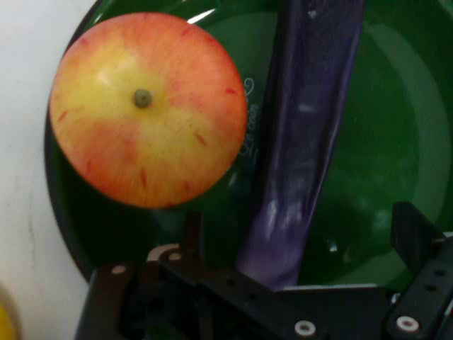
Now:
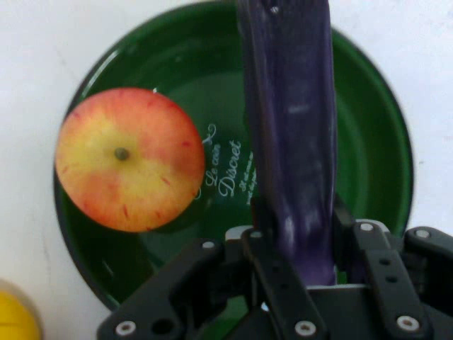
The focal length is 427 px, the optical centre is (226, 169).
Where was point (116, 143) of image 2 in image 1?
[136, 82]
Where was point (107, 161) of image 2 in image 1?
[123, 107]
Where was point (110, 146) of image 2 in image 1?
[128, 87]
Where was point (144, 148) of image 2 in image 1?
[174, 92]
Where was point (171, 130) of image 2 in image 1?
[212, 71]
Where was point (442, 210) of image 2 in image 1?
out of view
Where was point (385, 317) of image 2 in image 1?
on the gripper
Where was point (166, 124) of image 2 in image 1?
[205, 62]
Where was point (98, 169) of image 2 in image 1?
[109, 117]
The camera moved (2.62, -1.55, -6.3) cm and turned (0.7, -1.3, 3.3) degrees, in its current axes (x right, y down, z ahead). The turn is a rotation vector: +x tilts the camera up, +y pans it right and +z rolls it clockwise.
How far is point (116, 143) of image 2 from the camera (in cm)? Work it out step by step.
Match in image 1: (136, 82)
Lens distortion: small
With the camera's turn undone = (136, 82) rotated by (-0.7, 1.3, -3.3) degrees = (142, 93)
Disparity in y = 93 - 143 = -50 px
Pixels from centre = 93 - 169 = -76 px
Depth = (focal length × move down - pixels from centre × move ahead) / disparity = (427 × (-1.55) - (-76) × (-6.3)) / (-50) = (-661.85 - 478.8) / (-50) = -1140.65 / (-50) = 22.8 cm
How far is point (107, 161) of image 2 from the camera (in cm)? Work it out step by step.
Match in image 1: (123, 107)
Lens distortion: small
With the camera's turn undone = (123, 107) rotated by (-0.7, 1.3, -3.3) degrees = (130, 118)
Disparity in y = 118 - 161 = -43 px
Pixels from centre = 118 - 169 = -51 px
Depth = (focal length × move down - pixels from centre × move ahead) / disparity = (427 × (-1.55) - (-51) × (-6.3)) / (-43) = (-661.85 - 321.3) / (-43) = -983.15 / (-43) = 22.9 cm
